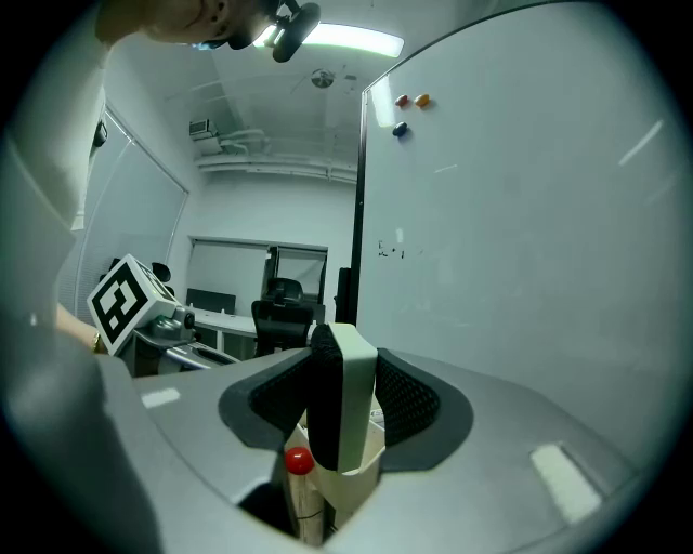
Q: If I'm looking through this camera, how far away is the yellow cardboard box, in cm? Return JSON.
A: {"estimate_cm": null}
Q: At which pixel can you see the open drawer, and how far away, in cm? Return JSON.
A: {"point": null, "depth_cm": null}
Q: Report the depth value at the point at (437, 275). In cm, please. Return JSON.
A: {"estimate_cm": 15.8}
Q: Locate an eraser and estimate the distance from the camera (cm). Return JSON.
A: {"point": [342, 396], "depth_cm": 8.5}
